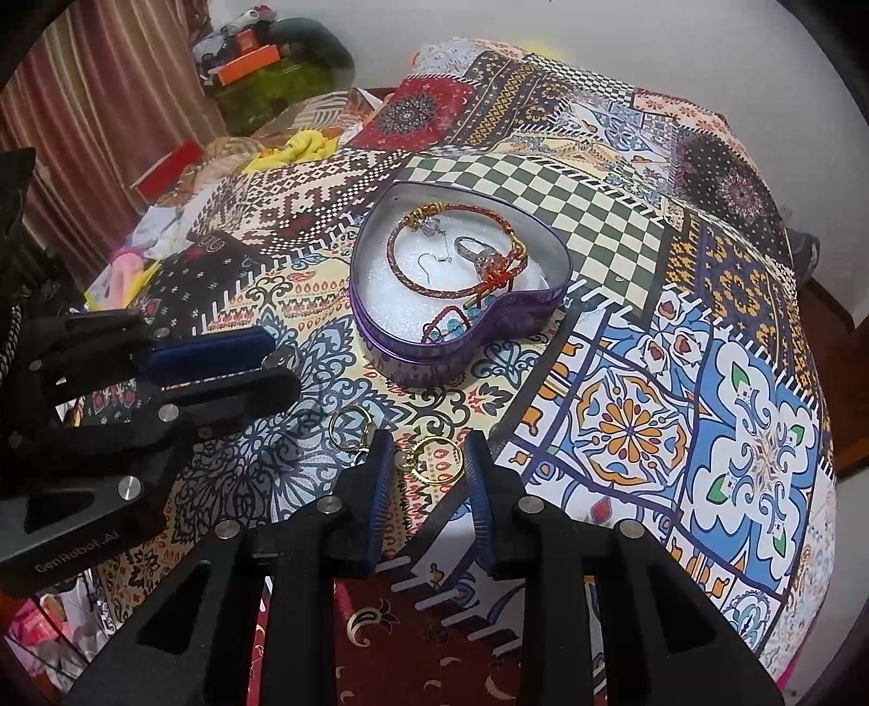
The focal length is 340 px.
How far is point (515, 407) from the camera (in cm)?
13.3
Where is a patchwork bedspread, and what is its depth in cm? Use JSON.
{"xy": [665, 401], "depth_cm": 13.2}
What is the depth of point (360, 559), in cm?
6.5
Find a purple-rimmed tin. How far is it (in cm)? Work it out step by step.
Location: (517, 315)
Edge pixels: (351, 263), (547, 320)
Size in the image = sqrt((547 - 351)^2 + (320 - 263)^2) = 204 px
True size ≈ 9.1 cm
Distance = focal length * true size / size in the image = 340 * 9.1 / 204 = 15.2 cm
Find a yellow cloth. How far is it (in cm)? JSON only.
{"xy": [306, 145], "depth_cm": 50.5}
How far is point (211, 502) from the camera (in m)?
0.119
